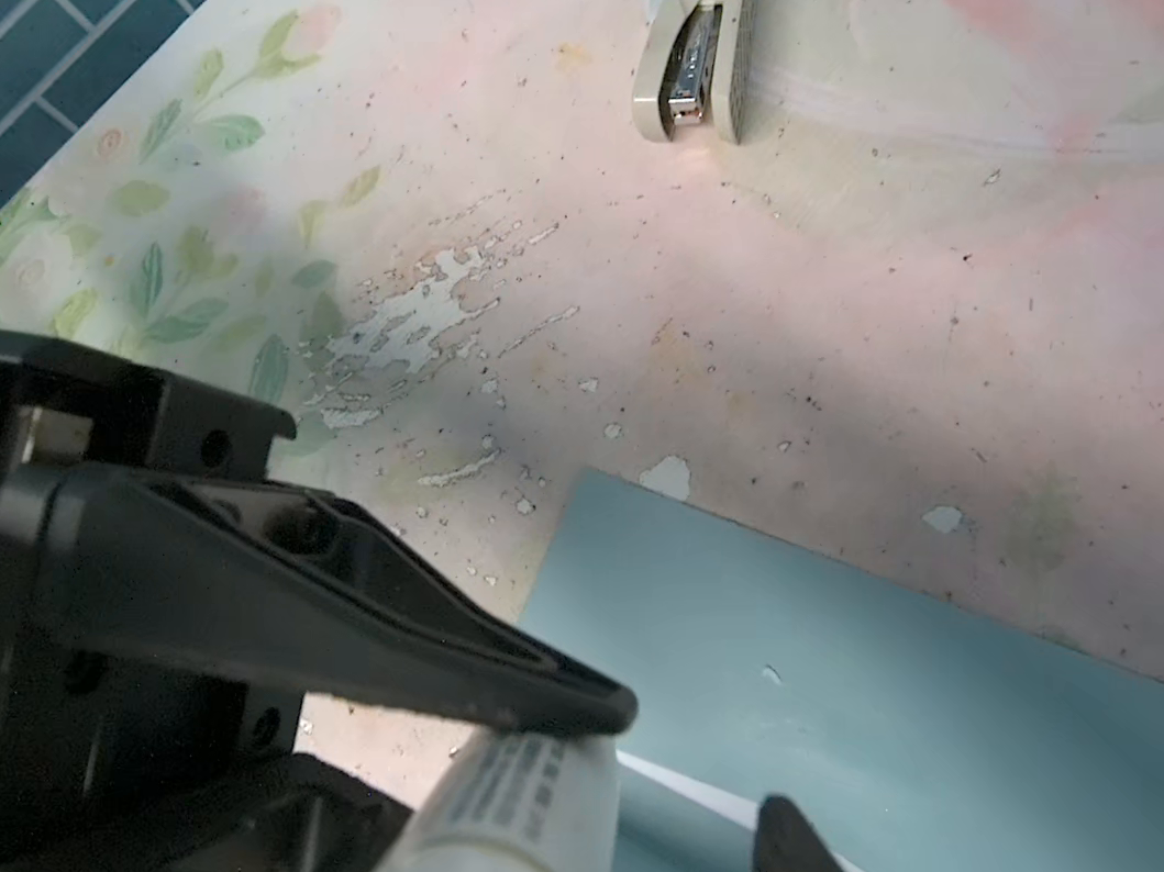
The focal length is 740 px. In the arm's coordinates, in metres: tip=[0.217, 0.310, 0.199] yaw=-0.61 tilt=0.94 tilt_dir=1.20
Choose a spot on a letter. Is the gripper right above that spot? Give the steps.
Letter: pixel (701, 793)
Spot straight below the gripper: (726, 803)
Gap right in the image ~ -0.008 m
Gap up in the image ~ 0.003 m
Image right, in the arm's axes = (cos(yaw), sin(yaw)) = (cos(-0.61), sin(-0.61)) = (0.820, -0.573)
Image up, in the arm's axes = (-sin(yaw), cos(yaw)) = (0.573, 0.820)
Move = gap right * image right + gap up * image up = -0.008 * (0.820, -0.573) + 0.003 * (0.573, 0.820) = (-0.005, 0.007) m
Goal = tip + move = (0.217, 0.310) + (-0.005, 0.007) = (0.212, 0.317) m
Distance to move = sqrt((-0.005)**2 + 0.007**2) = 0.009 m
Lined up (within 0.02 m)? 0.009 < 0.02, so yes
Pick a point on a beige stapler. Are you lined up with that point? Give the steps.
Beige stapler: pixel (701, 41)
Spot straight below the gripper: (726, 803)
Gap right in the image ~ 0.023 m (measured in the arm's xy plane; from this camera angle, the point appears left of the landing spot)
Gap up in the image ~ 0.298 m
Image right, in the arm's axes = (cos(yaw), sin(yaw)) = (cos(-0.61), sin(-0.61)) = (0.820, -0.573)
Image up, in the arm's axes = (-sin(yaw), cos(yaw)) = (0.573, 0.820)
Move = gap right * image right + gap up * image up = 0.023 * (0.820, -0.573) + 0.298 * (0.573, 0.820) = (0.190, 0.231) m
Goal = tip + move = (0.217, 0.310) + (0.190, 0.231) = (0.407, 0.541) m
Distance to move = sqrt(0.190**2 + 0.231**2) = 0.299 m
Lined up (within 0.02 m)? 0.299 >= 0.02, so no
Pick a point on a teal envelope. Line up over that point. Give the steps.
Teal envelope: pixel (916, 727)
Spot straight below the gripper: (726, 803)
Gap right in the image ~ 0.065 m
Gap up in the image ~ 0.021 m
Image right, in the arm's axes = (cos(yaw), sin(yaw)) = (cos(-0.61), sin(-0.61)) = (0.820, -0.573)
Image up, in the arm's axes = (-sin(yaw), cos(yaw)) = (0.573, 0.820)
Move = gap right * image right + gap up * image up = 0.065 * (0.820, -0.573) + 0.021 * (0.573, 0.820) = (0.065, -0.020) m
Goal = tip + move = (0.217, 0.310) + (0.065, -0.020) = (0.282, 0.290) m
Distance to move = sqrt(0.065**2 + (-0.020)**2) = 0.068 m
Lined up before the move (within 0.02 m)? 0.068 >= 0.02, so no
